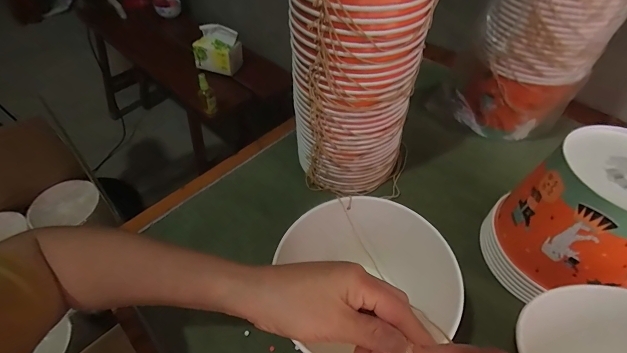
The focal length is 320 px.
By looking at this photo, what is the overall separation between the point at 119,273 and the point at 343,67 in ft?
0.956

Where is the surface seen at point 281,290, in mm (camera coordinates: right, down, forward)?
(-21, 77, 217)

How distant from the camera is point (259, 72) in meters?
1.166

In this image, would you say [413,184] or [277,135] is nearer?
[413,184]

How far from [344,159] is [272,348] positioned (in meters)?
0.257

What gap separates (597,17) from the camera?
39.4 cm

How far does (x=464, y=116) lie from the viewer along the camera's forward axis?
0.573m

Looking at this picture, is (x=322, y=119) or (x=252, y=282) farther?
(x=322, y=119)

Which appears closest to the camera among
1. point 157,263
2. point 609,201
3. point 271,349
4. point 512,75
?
point 157,263

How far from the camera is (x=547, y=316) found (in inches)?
11.39

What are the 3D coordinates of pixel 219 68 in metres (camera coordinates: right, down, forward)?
(-0.310, -0.355, 1.066)

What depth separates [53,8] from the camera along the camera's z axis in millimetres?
2046

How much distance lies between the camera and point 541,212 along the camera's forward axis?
348mm

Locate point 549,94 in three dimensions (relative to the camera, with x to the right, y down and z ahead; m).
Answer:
(0.362, -0.126, 0.496)

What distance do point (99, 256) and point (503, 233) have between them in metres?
0.432

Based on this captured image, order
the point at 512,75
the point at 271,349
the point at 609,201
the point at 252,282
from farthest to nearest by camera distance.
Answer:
the point at 512,75 → the point at 271,349 → the point at 609,201 → the point at 252,282

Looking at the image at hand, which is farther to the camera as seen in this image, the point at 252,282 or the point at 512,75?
the point at 512,75

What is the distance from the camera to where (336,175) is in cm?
49.8

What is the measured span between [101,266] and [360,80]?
1.009 feet

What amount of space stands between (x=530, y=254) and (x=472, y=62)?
13.73 inches

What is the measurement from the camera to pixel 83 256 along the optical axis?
0.873 ft

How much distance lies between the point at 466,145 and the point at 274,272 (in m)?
0.469

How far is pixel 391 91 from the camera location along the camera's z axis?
39.3cm
